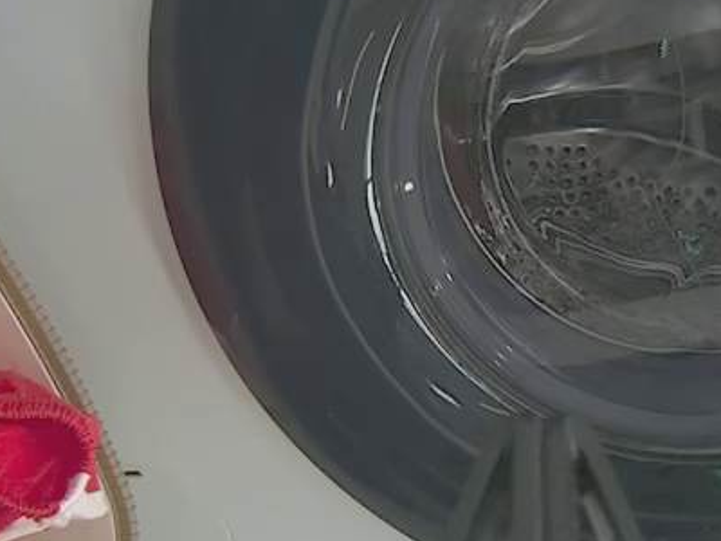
**Question:** Could you estimate how far the point at [13, 128] is from the camera? Tell me briefly.
**Answer:** 18 inches.

**Question:** How far is the point at [127, 347] from the point at [13, 128]? Tell me briefly.
**Answer:** About 5 inches, straight-line.

**Question:** How far away from the viewer does the point at [395, 229] sit? Tell me briefly.
**Answer:** 18 inches.

**Question:** Estimate the distance from the camera to the point at [238, 449]. Answer in a sentence.
**Answer:** Its depth is about 21 inches.

**Question:** Tell me if the point at [127, 347] is beyond 10 inches from the camera.
**Answer:** yes

**Question:** what depth is the point at [260, 320] at
Tell me briefly.
**Answer:** Looks like 17 inches.

**Question:** How far is the point at [419, 141] from where the picture was taken? Tell me briefly.
**Answer:** Estimated at 18 inches.

